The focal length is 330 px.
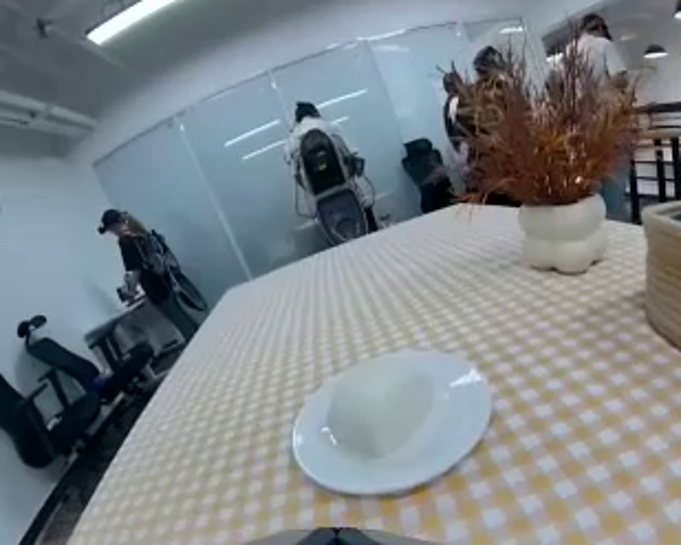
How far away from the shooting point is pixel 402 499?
0.162m

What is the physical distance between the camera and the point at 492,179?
14.76 inches

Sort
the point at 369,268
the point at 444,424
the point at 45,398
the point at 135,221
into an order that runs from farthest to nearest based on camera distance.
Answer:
the point at 135,221 > the point at 45,398 > the point at 369,268 > the point at 444,424

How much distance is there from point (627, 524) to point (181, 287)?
3.137 meters

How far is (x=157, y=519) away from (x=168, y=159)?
375.0cm

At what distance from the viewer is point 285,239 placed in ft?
11.772

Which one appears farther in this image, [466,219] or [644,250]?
[466,219]

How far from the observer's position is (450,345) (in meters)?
0.305

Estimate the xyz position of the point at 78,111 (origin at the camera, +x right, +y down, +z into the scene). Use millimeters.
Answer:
(-2725, -1869, 3031)

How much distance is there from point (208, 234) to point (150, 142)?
3.751 ft

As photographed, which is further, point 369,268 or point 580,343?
point 369,268

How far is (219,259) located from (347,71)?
2.347 metres

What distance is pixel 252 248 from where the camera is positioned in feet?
11.706

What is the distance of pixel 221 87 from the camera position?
3232mm

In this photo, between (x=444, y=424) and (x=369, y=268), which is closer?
(x=444, y=424)

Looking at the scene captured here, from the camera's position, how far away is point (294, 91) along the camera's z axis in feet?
10.958

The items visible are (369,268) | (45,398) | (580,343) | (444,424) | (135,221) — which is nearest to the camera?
(444,424)

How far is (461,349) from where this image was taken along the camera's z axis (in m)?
0.292

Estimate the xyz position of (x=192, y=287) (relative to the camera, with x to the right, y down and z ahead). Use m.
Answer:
(-1.351, 0.102, 2.941)

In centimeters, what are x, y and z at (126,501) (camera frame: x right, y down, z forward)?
(-20.6, 20.3, 23.0)

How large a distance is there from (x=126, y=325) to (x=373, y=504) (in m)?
3.065

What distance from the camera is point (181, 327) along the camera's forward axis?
2786 mm

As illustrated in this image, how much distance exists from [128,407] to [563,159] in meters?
2.892
